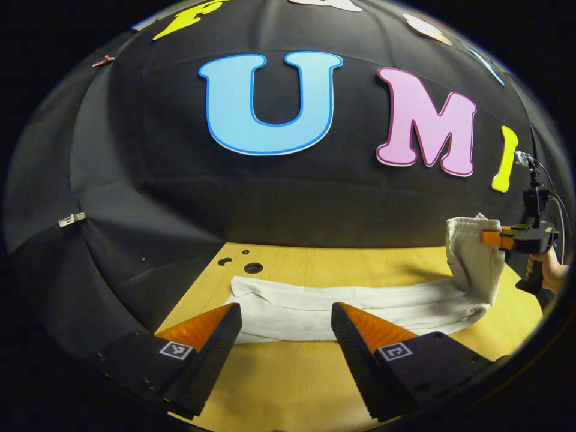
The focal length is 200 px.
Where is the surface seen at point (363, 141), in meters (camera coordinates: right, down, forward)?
(0.174, -0.196, 0.387)

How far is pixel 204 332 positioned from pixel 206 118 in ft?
1.494

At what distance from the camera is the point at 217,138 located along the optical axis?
15.25 inches

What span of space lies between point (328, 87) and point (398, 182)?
0.316m

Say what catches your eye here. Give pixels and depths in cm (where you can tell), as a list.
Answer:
- white fabric trousers (312,301): 38.0 cm
- pale wooden table (288,384)

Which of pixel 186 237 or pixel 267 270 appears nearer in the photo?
pixel 267 270

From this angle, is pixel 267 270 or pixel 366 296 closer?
pixel 366 296

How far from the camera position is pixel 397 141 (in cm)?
37.6

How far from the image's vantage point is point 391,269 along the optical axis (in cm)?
49.3

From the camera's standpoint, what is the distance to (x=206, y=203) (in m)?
0.522

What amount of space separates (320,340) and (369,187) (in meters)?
0.411

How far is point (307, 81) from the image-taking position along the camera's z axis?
0.319m

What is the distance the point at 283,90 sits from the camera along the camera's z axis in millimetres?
332

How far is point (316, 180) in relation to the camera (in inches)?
18.00

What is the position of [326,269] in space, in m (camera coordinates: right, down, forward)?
(0.109, 0.174, 0.520)

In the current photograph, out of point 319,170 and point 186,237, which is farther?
point 186,237

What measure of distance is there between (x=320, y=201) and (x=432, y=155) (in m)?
0.352

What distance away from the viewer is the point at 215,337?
0.280 ft
